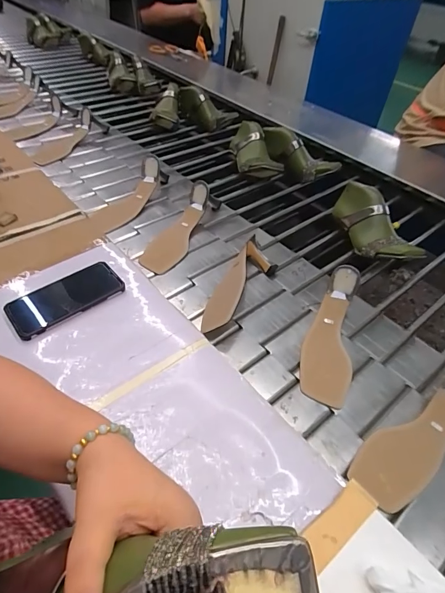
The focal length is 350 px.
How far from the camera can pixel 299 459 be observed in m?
0.401

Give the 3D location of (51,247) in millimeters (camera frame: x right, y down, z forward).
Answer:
(-309, -89, 636)

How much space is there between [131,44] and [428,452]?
2073mm

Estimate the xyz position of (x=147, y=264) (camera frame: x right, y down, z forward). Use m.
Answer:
(-0.143, -0.062, 0.676)

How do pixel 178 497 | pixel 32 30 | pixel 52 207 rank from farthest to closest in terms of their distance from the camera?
1. pixel 32 30
2. pixel 52 207
3. pixel 178 497

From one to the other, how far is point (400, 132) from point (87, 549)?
1.395 m

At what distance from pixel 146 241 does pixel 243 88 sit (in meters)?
0.961

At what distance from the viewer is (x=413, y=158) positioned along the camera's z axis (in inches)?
46.26

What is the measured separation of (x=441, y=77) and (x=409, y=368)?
1039 millimetres

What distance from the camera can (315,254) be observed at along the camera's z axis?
1056 millimetres

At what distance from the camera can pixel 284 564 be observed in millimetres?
175

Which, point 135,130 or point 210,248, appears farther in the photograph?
point 135,130

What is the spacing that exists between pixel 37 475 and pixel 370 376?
457mm

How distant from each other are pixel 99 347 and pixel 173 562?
365 millimetres

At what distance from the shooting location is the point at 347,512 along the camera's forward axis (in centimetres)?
36.1

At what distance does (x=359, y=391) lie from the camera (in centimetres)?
52.2

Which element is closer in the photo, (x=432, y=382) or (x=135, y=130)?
(x=432, y=382)

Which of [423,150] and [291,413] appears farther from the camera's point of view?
[423,150]

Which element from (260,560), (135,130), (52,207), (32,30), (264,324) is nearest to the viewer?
(260,560)

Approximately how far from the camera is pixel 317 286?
0.664 m

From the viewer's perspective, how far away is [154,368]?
472 mm

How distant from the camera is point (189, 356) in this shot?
492 millimetres

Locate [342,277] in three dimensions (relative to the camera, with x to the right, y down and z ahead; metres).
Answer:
(0.202, -0.032, 0.592)
